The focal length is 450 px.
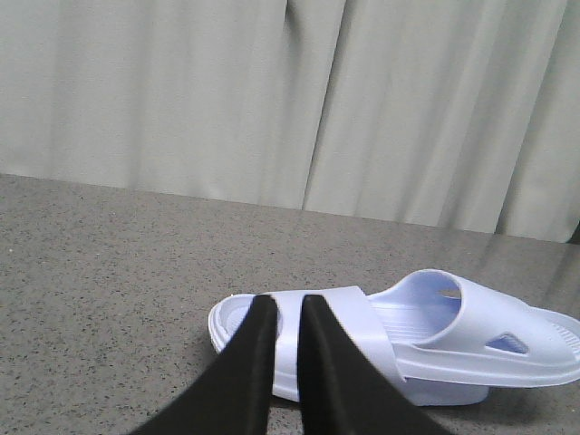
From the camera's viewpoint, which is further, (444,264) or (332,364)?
(444,264)

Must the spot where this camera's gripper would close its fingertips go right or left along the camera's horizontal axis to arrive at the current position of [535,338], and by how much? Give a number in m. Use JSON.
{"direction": "right", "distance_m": 0.175}

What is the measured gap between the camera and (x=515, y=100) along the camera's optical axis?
747 millimetres

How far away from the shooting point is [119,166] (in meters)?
0.610

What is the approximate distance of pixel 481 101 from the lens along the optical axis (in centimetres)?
73.9

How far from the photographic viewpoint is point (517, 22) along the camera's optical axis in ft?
2.335

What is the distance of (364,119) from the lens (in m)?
0.680

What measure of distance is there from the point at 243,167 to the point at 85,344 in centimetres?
37.5

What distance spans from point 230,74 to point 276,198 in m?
0.197

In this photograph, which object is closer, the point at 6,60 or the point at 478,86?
the point at 6,60

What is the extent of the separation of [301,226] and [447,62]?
1.128 feet

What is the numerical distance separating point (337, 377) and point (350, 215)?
0.672 meters

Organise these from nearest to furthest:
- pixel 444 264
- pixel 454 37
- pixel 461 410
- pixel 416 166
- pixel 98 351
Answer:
1. pixel 98 351
2. pixel 461 410
3. pixel 444 264
4. pixel 454 37
5. pixel 416 166

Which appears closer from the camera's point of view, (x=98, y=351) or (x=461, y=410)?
(x=98, y=351)

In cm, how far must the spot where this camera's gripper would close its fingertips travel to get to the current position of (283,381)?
20.8

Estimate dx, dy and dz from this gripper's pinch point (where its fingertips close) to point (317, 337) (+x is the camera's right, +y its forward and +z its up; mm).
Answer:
(6, -27, 5)

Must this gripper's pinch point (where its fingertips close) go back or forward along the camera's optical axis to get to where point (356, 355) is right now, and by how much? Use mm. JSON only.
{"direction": "back", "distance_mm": 32}

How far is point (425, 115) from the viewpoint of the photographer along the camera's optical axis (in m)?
0.726

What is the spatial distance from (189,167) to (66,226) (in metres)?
0.200

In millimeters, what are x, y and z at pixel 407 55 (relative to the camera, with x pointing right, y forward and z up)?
(176, 675, 216)

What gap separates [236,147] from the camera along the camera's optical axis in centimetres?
64.3

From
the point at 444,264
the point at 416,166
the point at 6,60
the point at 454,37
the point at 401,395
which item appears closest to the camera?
the point at 401,395

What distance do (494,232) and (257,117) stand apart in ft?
1.718

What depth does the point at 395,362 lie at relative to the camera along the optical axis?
31.5cm

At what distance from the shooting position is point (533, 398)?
397mm

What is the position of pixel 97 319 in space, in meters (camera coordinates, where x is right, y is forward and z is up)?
(-0.151, 0.353, -0.094)

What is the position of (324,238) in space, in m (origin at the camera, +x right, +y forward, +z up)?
(0.048, 0.620, -0.054)
